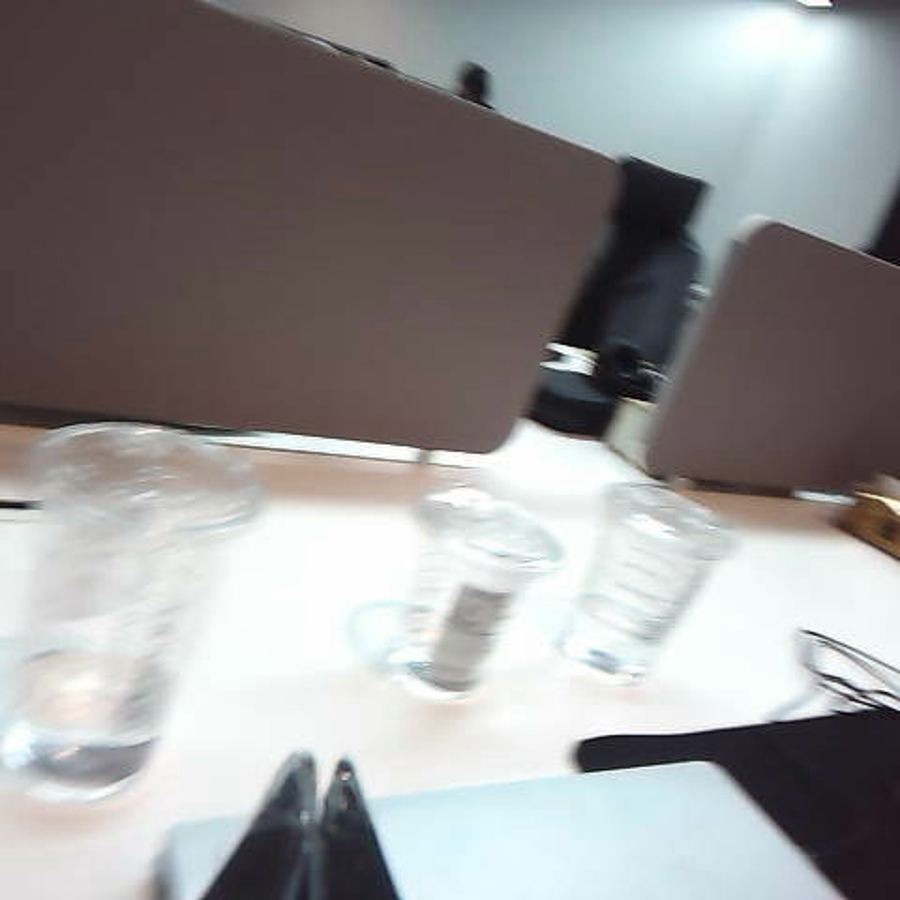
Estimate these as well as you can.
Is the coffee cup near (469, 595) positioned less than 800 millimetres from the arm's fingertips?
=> yes
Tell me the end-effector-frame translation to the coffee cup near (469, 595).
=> right: 43 millimetres, down: 231 millimetres and forward: 325 millimetres
